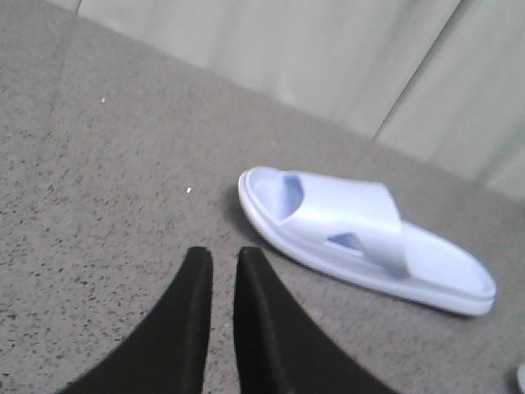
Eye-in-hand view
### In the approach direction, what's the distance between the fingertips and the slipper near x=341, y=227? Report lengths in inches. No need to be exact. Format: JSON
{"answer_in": 8}

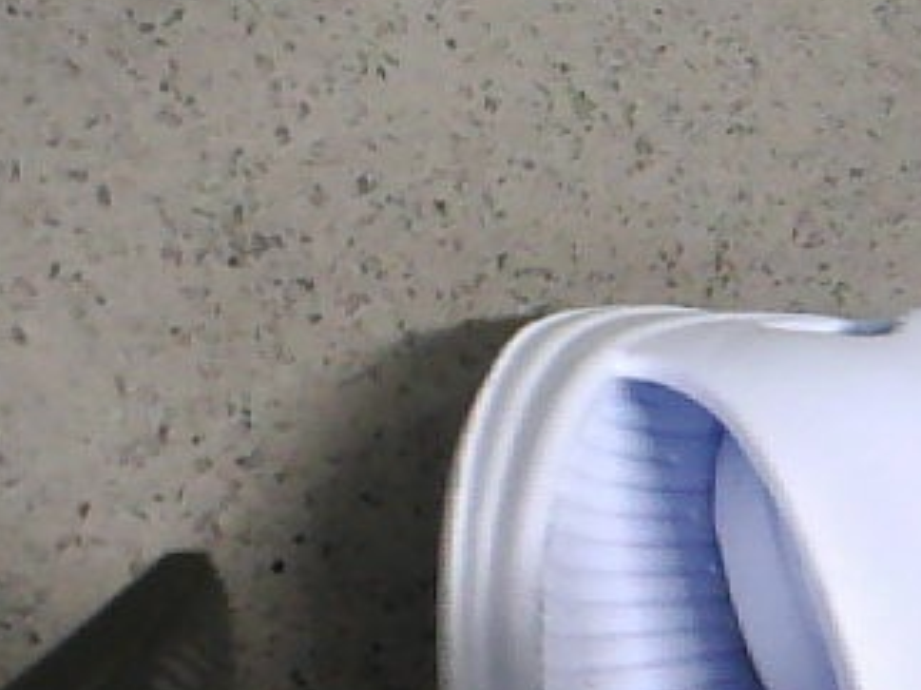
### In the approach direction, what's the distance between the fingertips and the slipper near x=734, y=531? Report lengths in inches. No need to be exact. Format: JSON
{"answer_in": 3}

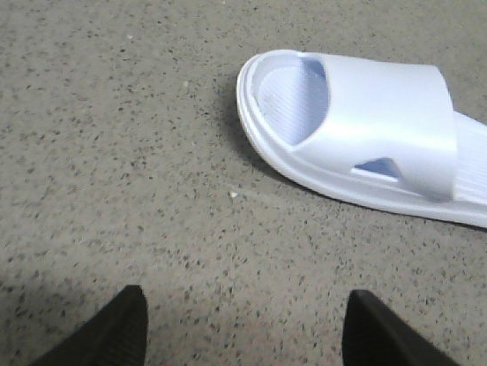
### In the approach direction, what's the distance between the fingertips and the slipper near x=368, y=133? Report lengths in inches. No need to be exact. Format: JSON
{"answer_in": 6}

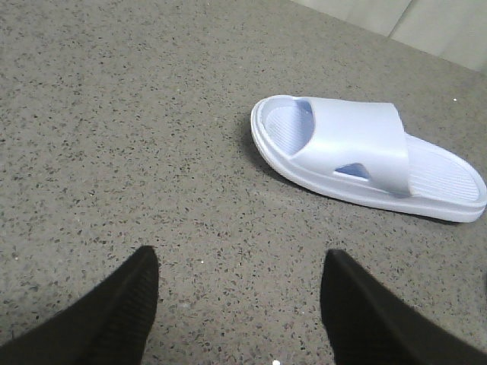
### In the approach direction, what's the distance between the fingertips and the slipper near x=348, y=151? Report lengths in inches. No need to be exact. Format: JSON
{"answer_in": 7}

